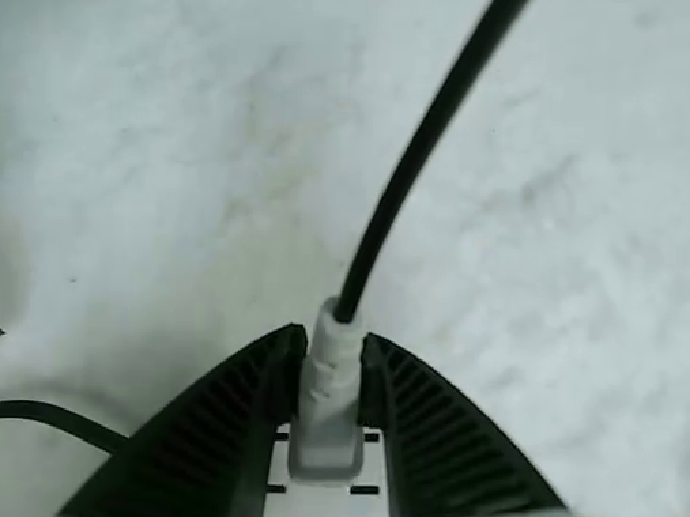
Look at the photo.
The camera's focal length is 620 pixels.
The camera depth at the spot at pixel (165, 21) is 24 centimeters.
The small white two-prong plug at pixel (327, 412) sits 12 centimeters from the camera.
Looking through the camera, the spot at pixel (638, 200) is about 21 centimeters away.
The estimated distance from the spot at pixel (638, 200) to the small white two-prong plug at pixel (327, 412) is 14 centimeters.
The additional distance from the camera to the spot at pixel (482, 193), beyond the spot at pixel (581, 457), is 3 centimeters.
Of the spot at pixel (23, 6) and the spot at pixel (527, 373), the one sitting further away is the spot at pixel (23, 6).
